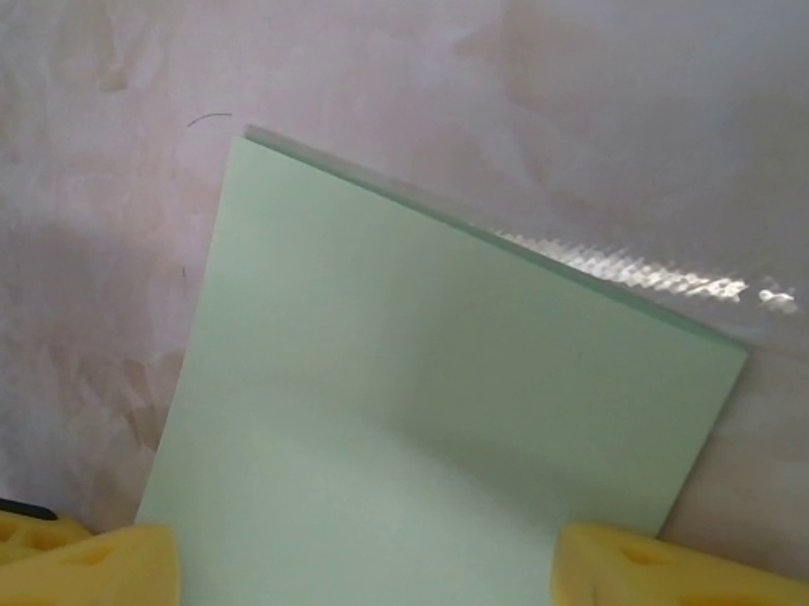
(1) whats the distance gripper tips -> the pale mint-green paper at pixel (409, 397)
Measure in centimeters.
Solution: The pale mint-green paper is 2.7 cm away.
